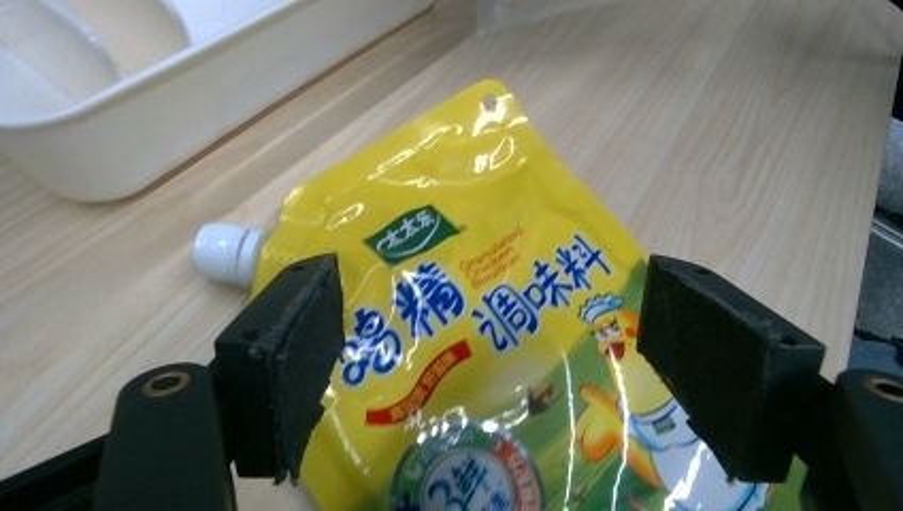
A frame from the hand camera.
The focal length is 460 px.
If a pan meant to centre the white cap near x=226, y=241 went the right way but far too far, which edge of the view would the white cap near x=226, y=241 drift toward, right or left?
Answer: right
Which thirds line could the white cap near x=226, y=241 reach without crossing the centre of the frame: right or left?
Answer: left
